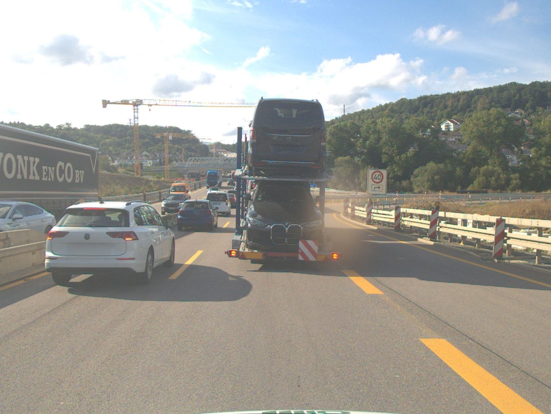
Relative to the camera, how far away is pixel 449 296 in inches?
367

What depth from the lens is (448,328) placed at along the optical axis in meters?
6.81

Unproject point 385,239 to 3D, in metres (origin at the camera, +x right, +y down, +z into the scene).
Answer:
(4.46, 1.26, 22.56)

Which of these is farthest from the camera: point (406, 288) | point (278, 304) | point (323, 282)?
point (323, 282)

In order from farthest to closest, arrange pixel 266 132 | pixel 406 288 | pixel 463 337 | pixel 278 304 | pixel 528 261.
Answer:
pixel 528 261, pixel 266 132, pixel 406 288, pixel 278 304, pixel 463 337

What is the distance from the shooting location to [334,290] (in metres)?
9.89

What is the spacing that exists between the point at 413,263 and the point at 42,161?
1713 cm

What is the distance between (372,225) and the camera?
104ft

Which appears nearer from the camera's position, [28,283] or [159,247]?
[28,283]

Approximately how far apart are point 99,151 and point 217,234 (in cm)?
1060

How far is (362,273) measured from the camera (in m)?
12.2

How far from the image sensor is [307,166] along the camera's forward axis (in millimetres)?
12929

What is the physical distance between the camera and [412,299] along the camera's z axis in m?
9.03

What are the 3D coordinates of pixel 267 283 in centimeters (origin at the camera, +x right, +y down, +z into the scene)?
(-16, 137, 1049)

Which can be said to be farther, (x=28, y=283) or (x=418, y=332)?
(x=28, y=283)

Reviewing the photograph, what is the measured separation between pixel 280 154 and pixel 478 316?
20.9 ft

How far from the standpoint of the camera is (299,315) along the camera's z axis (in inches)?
300

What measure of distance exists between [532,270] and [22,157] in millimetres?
18882

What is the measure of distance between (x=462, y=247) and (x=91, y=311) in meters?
13.6

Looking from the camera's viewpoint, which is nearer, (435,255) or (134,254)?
(134,254)

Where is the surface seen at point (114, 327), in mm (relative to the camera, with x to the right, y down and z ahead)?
(-1969, 1408, 6826)

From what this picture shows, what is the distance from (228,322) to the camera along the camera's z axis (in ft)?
23.6

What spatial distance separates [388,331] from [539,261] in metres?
9.88
